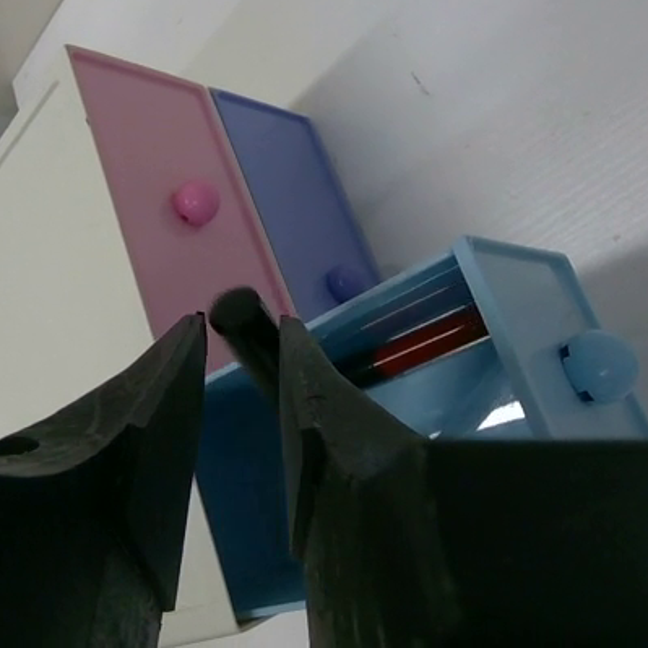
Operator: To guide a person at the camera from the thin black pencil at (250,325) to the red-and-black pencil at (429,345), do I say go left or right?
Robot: Right
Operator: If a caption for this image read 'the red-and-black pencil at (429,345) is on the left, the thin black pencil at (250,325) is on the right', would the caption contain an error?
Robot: Yes
